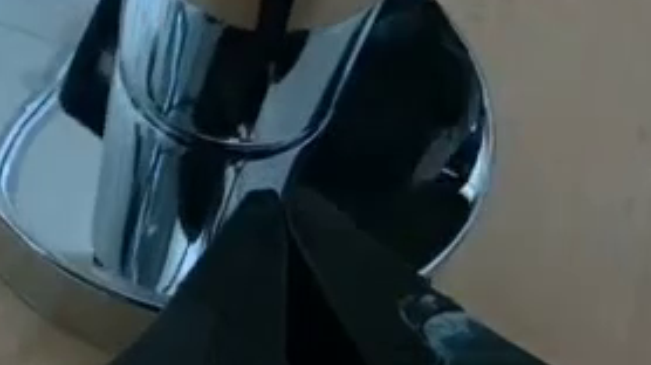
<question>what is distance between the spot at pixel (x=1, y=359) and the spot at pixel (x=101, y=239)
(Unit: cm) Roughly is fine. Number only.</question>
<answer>3</answer>
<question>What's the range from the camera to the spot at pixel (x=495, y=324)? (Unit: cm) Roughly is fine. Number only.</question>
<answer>15</answer>
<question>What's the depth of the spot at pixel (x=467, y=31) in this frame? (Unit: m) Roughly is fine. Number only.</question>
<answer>0.19</answer>
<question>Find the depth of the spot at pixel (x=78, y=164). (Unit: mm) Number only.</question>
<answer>116</answer>
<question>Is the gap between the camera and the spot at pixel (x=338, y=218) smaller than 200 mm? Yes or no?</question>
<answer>Yes</answer>
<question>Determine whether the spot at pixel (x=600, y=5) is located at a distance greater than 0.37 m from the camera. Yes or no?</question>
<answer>No</answer>
